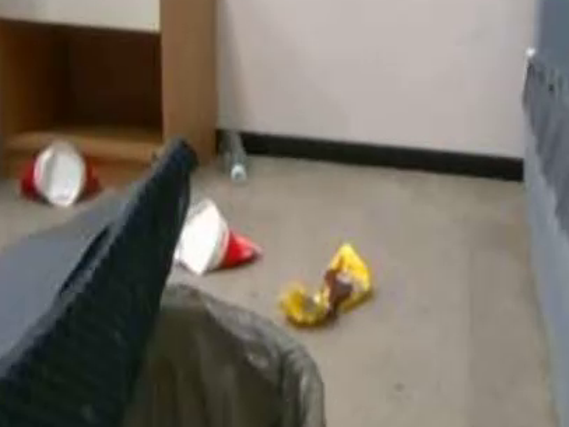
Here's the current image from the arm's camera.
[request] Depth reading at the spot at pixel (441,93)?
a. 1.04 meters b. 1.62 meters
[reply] b. 1.62 meters
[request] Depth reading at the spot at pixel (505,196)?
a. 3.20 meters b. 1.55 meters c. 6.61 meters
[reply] b. 1.55 meters
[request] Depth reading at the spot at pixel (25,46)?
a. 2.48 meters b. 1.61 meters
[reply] b. 1.61 meters
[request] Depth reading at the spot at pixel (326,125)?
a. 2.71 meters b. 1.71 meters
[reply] b. 1.71 meters
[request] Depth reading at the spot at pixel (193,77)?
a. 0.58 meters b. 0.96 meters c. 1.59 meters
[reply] c. 1.59 meters
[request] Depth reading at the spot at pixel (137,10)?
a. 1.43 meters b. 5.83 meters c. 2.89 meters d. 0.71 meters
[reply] a. 1.43 meters
